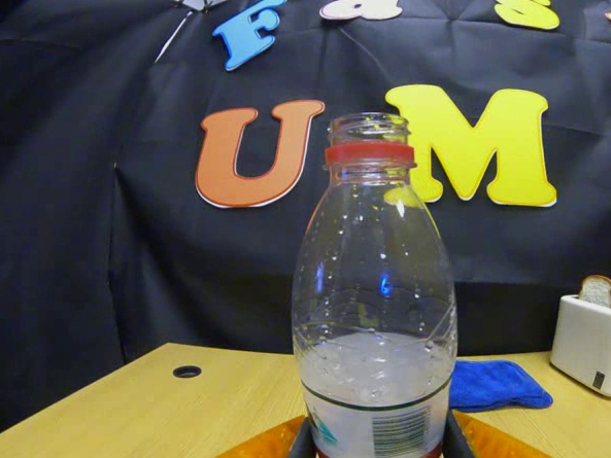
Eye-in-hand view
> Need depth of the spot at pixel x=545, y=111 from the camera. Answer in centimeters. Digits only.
49.6
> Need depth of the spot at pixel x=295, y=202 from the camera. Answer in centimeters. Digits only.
63.9
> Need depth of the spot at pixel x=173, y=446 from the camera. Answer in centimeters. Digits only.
27.7
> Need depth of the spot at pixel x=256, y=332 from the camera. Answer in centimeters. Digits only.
64.3
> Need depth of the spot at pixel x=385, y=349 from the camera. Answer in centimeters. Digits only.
8.9
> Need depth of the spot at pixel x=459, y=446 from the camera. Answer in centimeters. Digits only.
8.7
